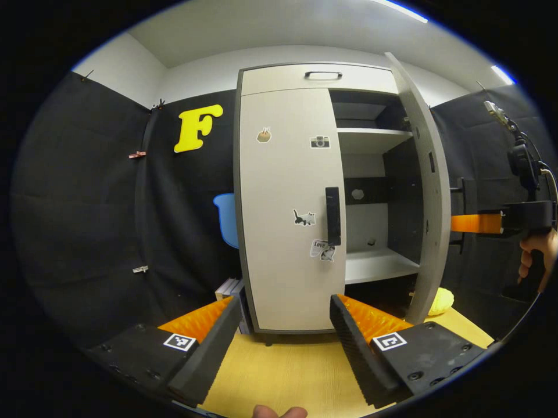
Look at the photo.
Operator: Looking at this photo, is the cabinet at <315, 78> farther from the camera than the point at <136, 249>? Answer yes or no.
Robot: No
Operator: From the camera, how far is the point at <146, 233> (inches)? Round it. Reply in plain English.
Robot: The range from the camera to the point at <146, 233> is 33in.
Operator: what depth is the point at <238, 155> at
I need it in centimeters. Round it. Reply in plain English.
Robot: Measured from the camera, the point at <238, 155> is 45cm away.
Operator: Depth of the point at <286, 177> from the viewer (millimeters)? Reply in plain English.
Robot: From the lens, the point at <286, 177> is about 441mm away.
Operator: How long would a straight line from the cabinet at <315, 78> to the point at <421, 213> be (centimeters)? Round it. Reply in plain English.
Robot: Taking depth into account, the cabinet at <315, 78> and the point at <421, 213> are 55cm apart.
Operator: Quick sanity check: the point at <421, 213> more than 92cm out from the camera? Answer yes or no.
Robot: No
